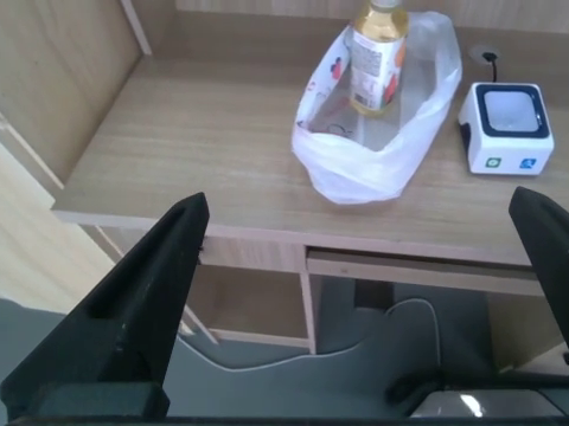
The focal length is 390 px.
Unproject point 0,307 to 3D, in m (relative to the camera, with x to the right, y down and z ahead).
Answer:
(-0.865, 0.290, 1.278)

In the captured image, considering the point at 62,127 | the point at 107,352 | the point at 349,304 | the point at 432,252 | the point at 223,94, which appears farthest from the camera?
the point at 349,304

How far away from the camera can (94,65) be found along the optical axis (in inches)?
24.12

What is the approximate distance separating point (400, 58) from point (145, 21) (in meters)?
0.428

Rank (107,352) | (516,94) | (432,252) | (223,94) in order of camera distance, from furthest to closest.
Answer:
(223,94) > (516,94) > (432,252) > (107,352)

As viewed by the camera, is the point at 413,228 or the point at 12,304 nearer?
the point at 413,228

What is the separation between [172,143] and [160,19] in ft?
0.951

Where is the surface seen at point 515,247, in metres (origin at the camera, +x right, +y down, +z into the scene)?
(0.276, 0.042, 0.450)

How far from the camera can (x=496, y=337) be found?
103.7cm

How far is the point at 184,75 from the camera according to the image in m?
0.674

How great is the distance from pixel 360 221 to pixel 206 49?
0.443 m

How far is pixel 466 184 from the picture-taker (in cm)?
50.8

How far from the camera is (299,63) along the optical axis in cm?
67.7

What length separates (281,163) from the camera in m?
0.548

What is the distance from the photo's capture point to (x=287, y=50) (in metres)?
0.701

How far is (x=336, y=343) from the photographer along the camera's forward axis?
3.619 ft

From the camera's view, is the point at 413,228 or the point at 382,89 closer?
the point at 413,228

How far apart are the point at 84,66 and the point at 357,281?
2.947ft

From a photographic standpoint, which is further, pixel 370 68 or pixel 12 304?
pixel 12 304

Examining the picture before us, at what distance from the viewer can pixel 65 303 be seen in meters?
1.054

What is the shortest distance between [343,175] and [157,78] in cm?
39.2

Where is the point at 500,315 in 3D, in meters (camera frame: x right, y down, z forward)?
(0.591, 0.282, 1.025)

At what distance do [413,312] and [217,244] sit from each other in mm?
782
